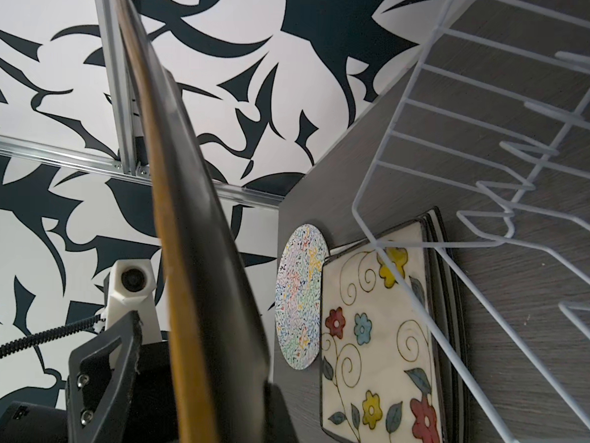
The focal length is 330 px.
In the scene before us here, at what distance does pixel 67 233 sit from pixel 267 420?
0.82m

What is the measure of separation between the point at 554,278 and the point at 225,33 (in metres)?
0.45

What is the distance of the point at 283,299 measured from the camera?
2.432ft

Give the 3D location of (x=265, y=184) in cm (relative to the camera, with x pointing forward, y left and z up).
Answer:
(87.6, 8.7, 9.1)

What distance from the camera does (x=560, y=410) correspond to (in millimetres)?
262

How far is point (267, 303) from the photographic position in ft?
2.81

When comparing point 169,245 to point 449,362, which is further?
point 449,362

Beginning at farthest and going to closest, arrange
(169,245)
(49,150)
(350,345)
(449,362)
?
1. (49,150)
2. (350,345)
3. (449,362)
4. (169,245)

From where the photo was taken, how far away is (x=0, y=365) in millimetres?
588

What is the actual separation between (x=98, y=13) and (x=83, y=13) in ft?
0.19

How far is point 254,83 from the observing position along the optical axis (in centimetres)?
55.5

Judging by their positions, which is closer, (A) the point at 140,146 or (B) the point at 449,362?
(B) the point at 449,362

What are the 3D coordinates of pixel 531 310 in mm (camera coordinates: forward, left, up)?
(289, -178, -63)

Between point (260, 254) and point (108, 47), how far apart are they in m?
0.57

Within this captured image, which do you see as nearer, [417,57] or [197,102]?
[417,57]

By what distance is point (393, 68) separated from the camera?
0.52 meters

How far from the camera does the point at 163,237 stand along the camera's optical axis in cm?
6.0

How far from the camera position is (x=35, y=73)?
20.20 inches

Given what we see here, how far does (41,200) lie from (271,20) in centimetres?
64.6

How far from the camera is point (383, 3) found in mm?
431

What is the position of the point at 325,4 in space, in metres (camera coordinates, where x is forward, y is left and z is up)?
(0.433, -0.035, 0.262)

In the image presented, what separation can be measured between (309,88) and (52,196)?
632 mm

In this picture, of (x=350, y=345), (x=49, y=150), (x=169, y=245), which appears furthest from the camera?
(x=49, y=150)
